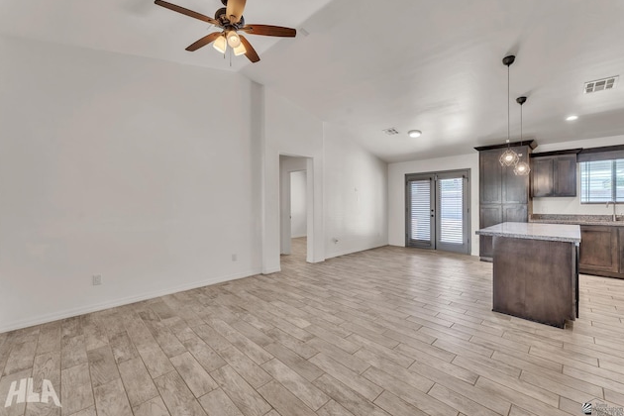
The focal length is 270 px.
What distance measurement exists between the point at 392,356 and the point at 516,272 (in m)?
1.98

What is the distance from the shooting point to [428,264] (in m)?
5.65

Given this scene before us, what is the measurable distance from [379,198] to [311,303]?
5.04 m

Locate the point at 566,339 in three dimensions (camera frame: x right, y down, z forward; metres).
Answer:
(2.48, 1.28, 2.64)

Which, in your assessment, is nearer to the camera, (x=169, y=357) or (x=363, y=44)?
(x=169, y=357)

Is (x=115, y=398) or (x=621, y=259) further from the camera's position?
(x=621, y=259)

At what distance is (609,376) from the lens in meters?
2.08

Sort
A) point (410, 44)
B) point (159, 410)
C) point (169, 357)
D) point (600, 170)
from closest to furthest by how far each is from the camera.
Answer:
1. point (159, 410)
2. point (169, 357)
3. point (410, 44)
4. point (600, 170)

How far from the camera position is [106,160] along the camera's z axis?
3.45m

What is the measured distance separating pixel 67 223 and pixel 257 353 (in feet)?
9.21

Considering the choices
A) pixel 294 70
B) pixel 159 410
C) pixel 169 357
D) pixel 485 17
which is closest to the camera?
pixel 159 410

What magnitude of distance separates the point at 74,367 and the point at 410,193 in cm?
759

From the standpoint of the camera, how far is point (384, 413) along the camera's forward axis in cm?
173

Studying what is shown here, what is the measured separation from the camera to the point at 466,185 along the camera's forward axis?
6.71 metres

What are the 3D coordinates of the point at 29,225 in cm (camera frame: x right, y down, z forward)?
(-318, 19, 302)

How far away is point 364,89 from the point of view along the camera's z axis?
4.54 metres

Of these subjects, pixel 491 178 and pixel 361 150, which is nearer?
pixel 491 178

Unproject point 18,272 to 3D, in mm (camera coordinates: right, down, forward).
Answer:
(-3248, 716, 2969)

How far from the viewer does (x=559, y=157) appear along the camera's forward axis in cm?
546

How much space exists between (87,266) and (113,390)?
2029 mm

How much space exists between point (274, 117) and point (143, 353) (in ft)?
13.5

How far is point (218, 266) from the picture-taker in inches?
177

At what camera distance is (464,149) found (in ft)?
21.1
